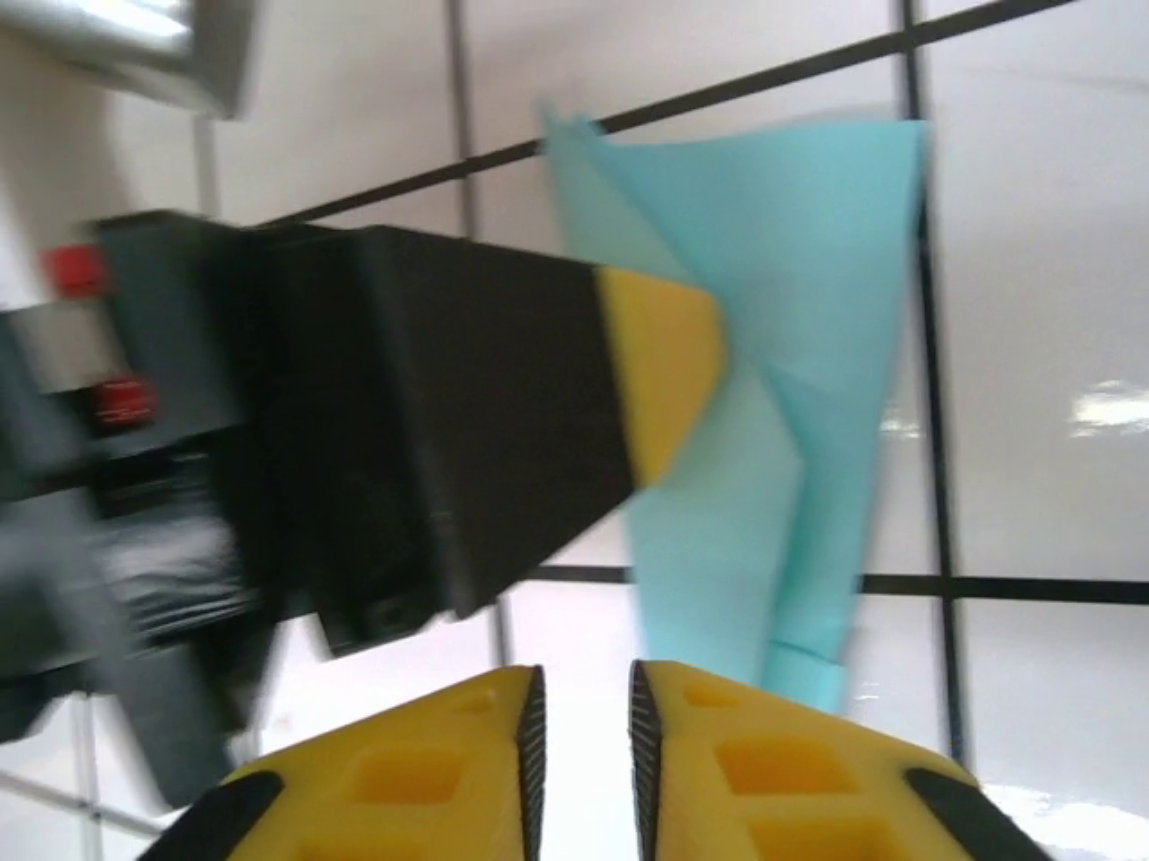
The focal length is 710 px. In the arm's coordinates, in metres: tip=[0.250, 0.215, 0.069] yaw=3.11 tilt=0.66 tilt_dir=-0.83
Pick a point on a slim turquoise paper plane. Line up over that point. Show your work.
Slim turquoise paper plane: at (787, 219)
Going straight down, the gripper lands at: (730, 596)
Error right in the picture ≈ 0.014 m
Error up in the picture ≈ 0.076 m
Picture right, in the arm's axes = (cos(yaw), sin(yaw)) = (cos(3.11), sin(3.11)) = (-1.000, 0.032)
Picture up, in the arm's axes = (-sin(yaw), cos(yaw)) = (-0.032, -1.000)
Move = error right × picture right + error up × picture up = 0.014 × (-1.000, 0.032) + 0.076 × (-0.032, -1.000) = (-0.016, -0.076) m
Target = tip + move = (0.250, 0.215) + (-0.016, -0.076) = (0.234, 0.139) m
Distance to move = √((-0.016)² + (-0.076)²) = 0.078 m
Already lined up (within 0.02 m)? 0.078 ≥ 0.02, so no
